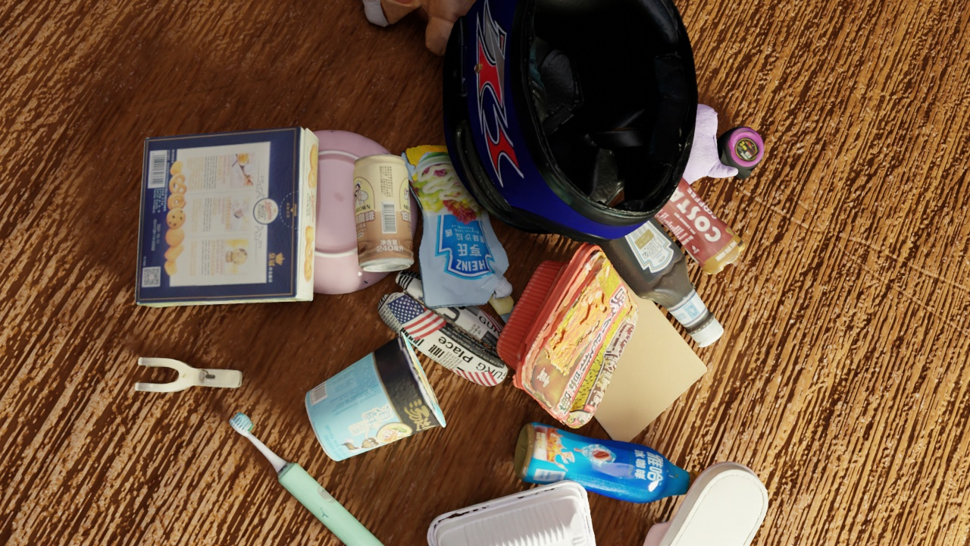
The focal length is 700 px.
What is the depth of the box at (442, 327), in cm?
77.2
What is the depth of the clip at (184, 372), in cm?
73.8
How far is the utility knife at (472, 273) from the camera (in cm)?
80.4
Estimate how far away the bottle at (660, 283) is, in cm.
82.8
